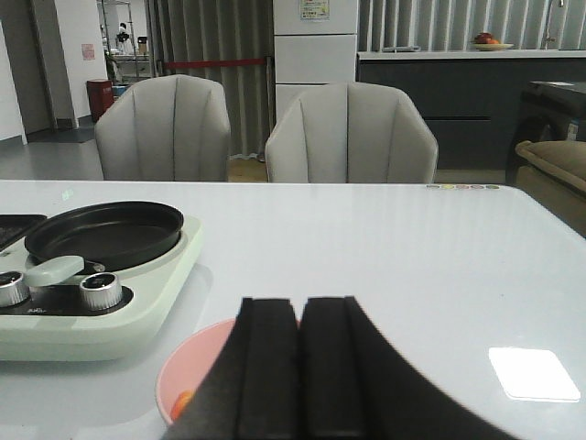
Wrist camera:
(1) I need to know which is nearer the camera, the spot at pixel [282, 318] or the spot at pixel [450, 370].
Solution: The spot at pixel [282, 318]
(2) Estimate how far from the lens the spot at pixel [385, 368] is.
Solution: Around 8.3 cm
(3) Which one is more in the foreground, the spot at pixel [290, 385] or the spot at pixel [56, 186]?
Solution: The spot at pixel [290, 385]
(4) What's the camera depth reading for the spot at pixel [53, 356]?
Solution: Around 37.9 cm
